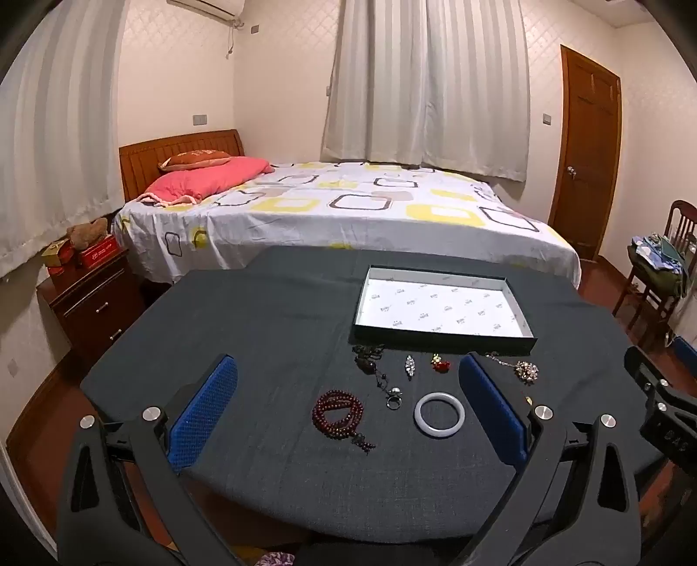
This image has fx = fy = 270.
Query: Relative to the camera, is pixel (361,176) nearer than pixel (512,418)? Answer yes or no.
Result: no
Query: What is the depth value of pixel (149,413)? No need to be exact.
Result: about 61 millimeters
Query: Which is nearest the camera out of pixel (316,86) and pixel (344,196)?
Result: pixel (344,196)
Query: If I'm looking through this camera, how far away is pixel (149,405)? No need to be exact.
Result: about 292 millimeters
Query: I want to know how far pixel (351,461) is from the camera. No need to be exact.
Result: about 262 millimeters
